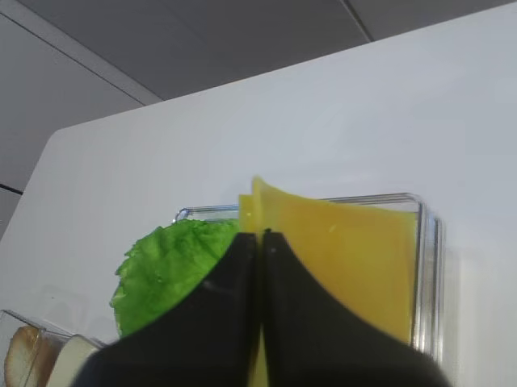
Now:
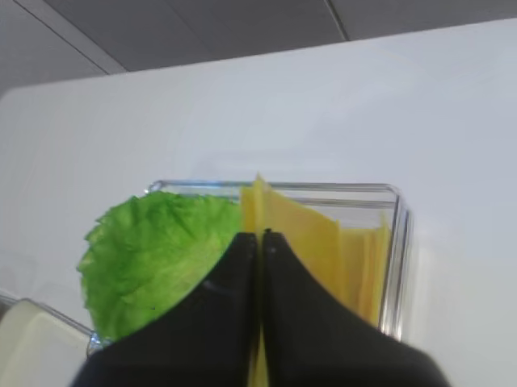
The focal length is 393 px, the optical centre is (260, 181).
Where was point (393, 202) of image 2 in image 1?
[416, 212]
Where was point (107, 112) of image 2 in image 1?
[139, 144]
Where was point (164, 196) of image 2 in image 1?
[189, 224]
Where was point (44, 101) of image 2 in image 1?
[83, 139]
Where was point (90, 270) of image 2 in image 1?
[122, 305]
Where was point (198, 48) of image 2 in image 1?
[224, 69]
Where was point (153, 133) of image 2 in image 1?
[181, 160]
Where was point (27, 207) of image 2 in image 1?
[74, 243]
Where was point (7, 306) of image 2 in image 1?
[63, 343]
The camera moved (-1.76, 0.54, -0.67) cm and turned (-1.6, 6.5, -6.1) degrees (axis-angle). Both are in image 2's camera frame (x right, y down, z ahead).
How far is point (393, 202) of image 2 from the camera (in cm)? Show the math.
Same point in image 1: (416, 212)
Lens distortion: small
Without the rotation = (416, 212) rotated by (1.6, -6.5, 6.1) degrees = (363, 213)
Disparity in x = 363 − 393 = -30 px
Pixels from centre = 363 − 260 = 103 px
Depth = (focal length × move right − pixels from centre × move ahead) ÷ disparity = (393 × (-1.76) − 103 × (-0.67)) ÷ (-30) = (-691.68 − (-69.01)) ÷ (-30) = -622.67 ÷ (-30) = 20.8 cm
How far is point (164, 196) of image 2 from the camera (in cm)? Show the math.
Same point in image 1: (189, 224)
Lens distortion: small
Without the rotation = (189, 224) rotated by (1.6, -6.5, 6.1) degrees = (138, 204)
Disparity in x = 138 − 164 = -26 px
Pixels from centre = 138 − 260 = -122 px
Depth = (focal length × move right − pixels from centre × move ahead) ÷ disparity = (393 × (-1.76) − (-122) × (-0.67)) ÷ (-26) = (-691.68 − 81.74) ÷ (-26) = -773.42 ÷ (-26) = 29.7 cm
